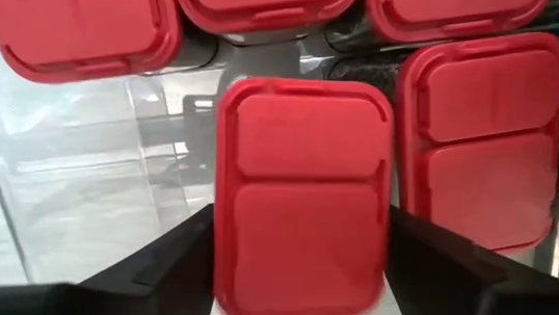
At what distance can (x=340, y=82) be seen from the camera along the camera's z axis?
85 millimetres

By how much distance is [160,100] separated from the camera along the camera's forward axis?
17.2cm

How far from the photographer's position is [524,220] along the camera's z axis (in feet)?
0.345

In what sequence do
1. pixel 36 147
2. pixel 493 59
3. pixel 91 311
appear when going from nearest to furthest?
1. pixel 91 311
2. pixel 493 59
3. pixel 36 147

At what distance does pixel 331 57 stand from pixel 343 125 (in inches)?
3.66

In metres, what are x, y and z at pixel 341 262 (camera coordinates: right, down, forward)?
(0.016, 0.028, 0.089)

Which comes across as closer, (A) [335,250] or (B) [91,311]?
(B) [91,311]

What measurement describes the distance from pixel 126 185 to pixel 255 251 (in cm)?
12.5

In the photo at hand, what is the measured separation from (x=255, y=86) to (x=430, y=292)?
0.062 m

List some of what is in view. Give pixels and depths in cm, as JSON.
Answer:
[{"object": "red tin", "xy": [303, 195], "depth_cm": 8.6}]

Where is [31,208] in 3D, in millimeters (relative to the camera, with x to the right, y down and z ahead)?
(-140, 29, 185)

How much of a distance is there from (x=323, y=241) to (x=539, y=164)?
7.0 cm

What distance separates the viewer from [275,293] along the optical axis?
0.088 meters

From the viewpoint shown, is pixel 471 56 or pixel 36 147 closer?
pixel 471 56

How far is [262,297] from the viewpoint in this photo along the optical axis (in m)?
0.088

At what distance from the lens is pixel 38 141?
0.578ft

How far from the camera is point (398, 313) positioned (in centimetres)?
21.3

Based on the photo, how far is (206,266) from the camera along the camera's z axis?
3.29 inches
